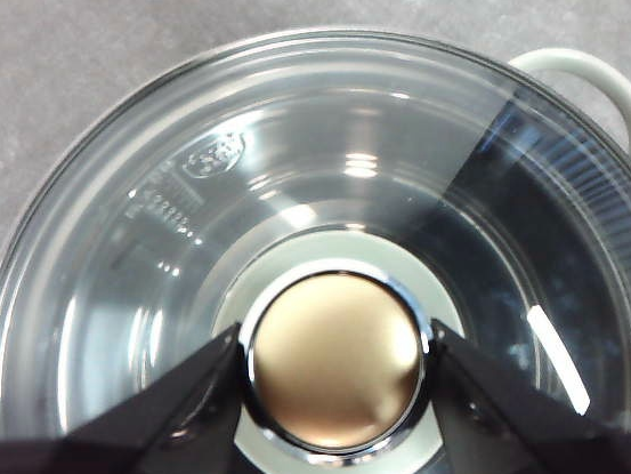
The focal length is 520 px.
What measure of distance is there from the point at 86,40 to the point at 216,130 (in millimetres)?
237

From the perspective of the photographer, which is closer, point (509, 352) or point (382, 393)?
point (382, 393)

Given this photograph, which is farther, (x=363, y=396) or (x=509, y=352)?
(x=509, y=352)

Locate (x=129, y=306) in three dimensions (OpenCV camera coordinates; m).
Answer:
(-0.068, 0.026, 0.194)

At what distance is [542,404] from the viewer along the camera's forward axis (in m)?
0.087

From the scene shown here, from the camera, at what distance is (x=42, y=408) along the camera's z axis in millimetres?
176

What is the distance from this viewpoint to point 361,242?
0.145 meters

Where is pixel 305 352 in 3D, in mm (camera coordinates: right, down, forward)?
(-2, 26, 119)

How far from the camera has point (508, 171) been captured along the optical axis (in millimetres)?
199

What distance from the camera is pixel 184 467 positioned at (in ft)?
0.336

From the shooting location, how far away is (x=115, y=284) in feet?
0.619

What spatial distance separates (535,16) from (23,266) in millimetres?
341

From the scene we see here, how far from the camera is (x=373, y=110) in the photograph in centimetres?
19.6

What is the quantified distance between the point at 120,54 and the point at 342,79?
234 mm

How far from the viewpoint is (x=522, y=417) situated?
88 mm

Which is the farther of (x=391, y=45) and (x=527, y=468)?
(x=391, y=45)

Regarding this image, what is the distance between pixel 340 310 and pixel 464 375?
0.031 m
